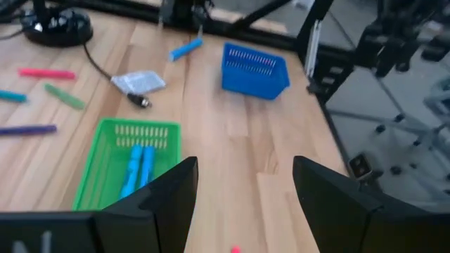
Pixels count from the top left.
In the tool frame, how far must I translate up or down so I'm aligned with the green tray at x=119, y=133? Down by 0.067m.
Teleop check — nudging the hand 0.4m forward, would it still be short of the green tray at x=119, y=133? No.
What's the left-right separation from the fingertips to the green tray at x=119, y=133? Left by 0.171m.
